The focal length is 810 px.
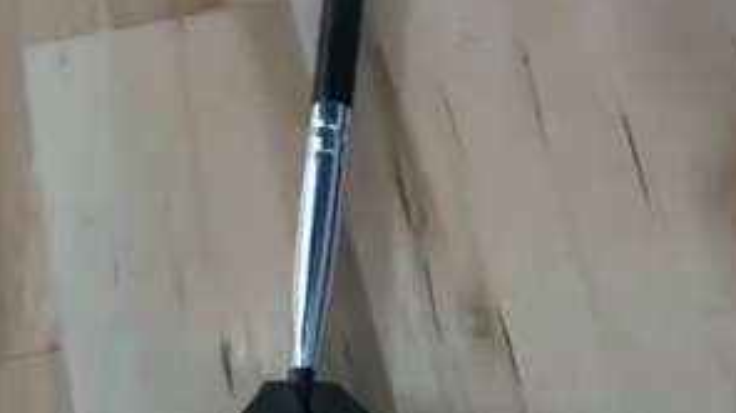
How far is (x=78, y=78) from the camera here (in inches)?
4.69

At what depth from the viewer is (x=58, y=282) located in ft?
0.353

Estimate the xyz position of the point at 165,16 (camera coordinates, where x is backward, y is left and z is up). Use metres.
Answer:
(-0.125, 0.032, 0.029)

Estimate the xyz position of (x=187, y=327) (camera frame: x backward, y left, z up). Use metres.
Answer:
(-0.108, 0.025, -0.017)

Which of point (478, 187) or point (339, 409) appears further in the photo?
point (478, 187)

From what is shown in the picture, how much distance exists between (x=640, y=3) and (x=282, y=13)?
0.055 meters

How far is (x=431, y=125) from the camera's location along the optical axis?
0.124 metres

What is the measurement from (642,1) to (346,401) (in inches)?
3.15

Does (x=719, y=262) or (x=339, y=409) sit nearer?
(x=339, y=409)

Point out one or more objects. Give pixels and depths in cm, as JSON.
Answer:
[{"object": "thin dark-handled makeup brush", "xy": [314, 207], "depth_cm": 11.6}]

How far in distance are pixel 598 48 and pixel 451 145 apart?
1.11 inches

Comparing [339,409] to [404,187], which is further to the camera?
[404,187]

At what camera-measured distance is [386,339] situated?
11.1 cm

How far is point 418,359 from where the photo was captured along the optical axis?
11.0 centimetres

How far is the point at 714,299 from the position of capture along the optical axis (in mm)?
119

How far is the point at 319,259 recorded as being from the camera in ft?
0.371

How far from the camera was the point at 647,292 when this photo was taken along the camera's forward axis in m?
0.118

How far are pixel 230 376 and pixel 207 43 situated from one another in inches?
2.02
